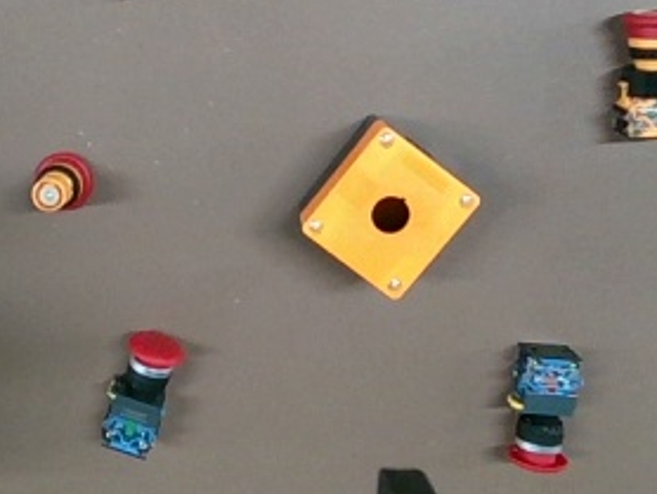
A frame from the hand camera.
Q: Could you estimate how far pixel <438, 308> is from the camera?
A: 62.1 cm
Q: What's the z-distance of pixel <152, 225> from the camera?
A: 59.2 cm
Q: Next, the distance between pixel <263, 121> and pixel <469, 72>.
A: 13.0 cm
Q: does the camera sit more than 30 cm from pixel <551, 225>
Reply YES or NO.
A: YES
Q: How far into the scene is pixel <391, 36>, counting from the camera?
A: 57.1 cm
